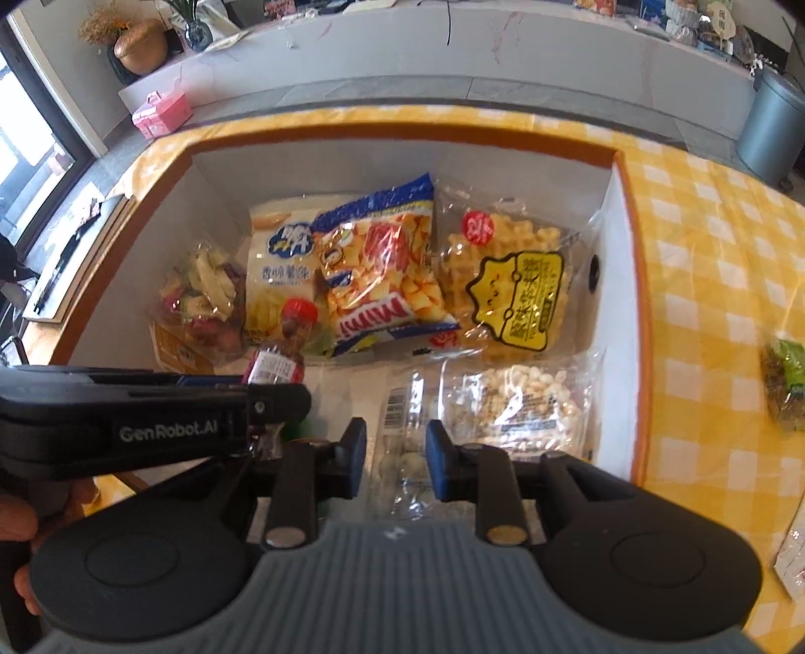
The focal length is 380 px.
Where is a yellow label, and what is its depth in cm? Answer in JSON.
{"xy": [512, 292], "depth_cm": 20.1}
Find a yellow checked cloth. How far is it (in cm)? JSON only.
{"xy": [714, 284], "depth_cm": 23.2}
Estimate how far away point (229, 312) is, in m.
0.23
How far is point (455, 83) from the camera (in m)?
1.16
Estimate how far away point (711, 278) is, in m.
0.23
